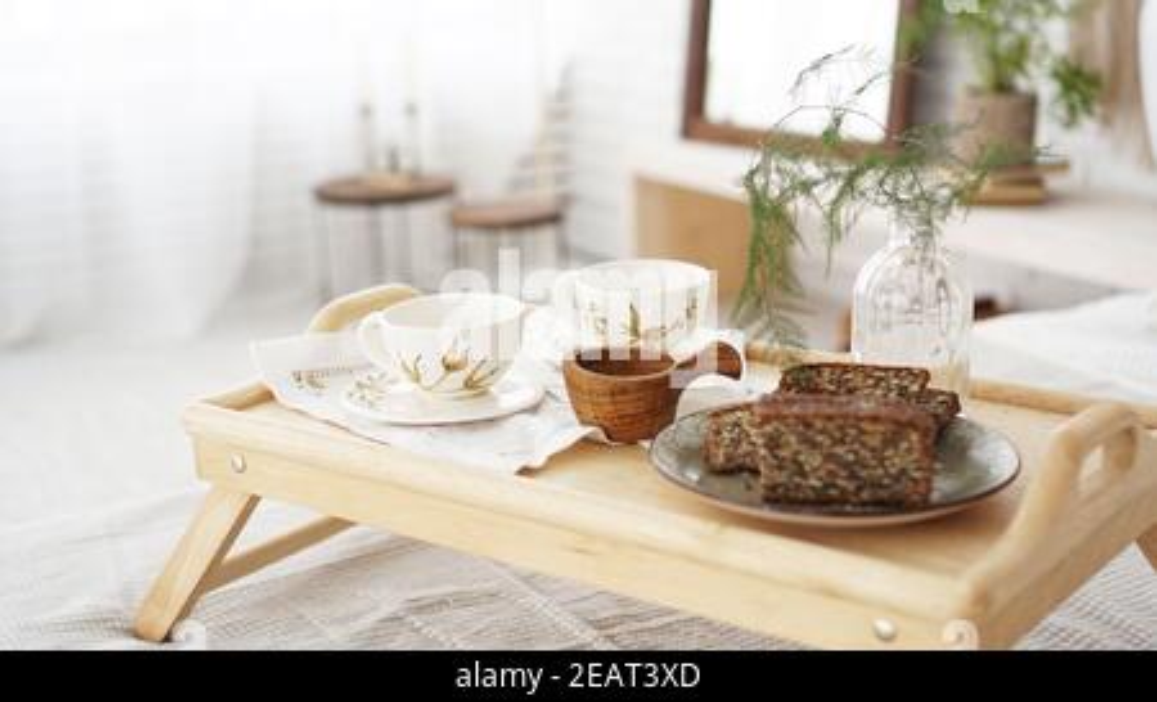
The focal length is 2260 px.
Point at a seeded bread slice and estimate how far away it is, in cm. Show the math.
Location: (844, 451)
Endpoints: (752, 441), (934, 459)
Apparent size = √((934 - 752)² + (459 - 441)²) = 183 px
True size ≈ 11.3 cm
Depth = focal length × true size / apparent size = 2260 × 11.3 / 183 = 139.6 cm
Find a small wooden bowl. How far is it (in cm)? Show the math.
Location: (636, 387)
Endpoints: (572, 402), (741, 366)
Apparent size = √((741 - 572)² + (402 - 366)²) = 173 px
True size ≈ 11.9 cm
Depth = focal length × true size / apparent size = 2260 × 11.9 / 173 = 155.5 cm
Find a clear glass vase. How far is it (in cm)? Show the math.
Location: (914, 309)
Endpoints: (893, 230), (944, 389)
Apparent size = √((944 - 893)² + (389 - 230)²) = 167 px
True size ≈ 12.2 cm
Depth = focal length × true size / apparent size = 2260 × 12.2 / 167 = 165.1 cm
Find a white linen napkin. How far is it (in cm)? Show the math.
Location: (476, 441)
Endpoints: (266, 384), (749, 394)
Apparent size = √((749 - 266)² + (394 - 384)²) = 483 px
True size ≈ 35.1 cm
Depth = focal length × true size / apparent size = 2260 × 35.1 / 483 = 164.2 cm
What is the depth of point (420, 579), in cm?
175.7
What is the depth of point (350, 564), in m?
1.803
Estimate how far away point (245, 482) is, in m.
1.618
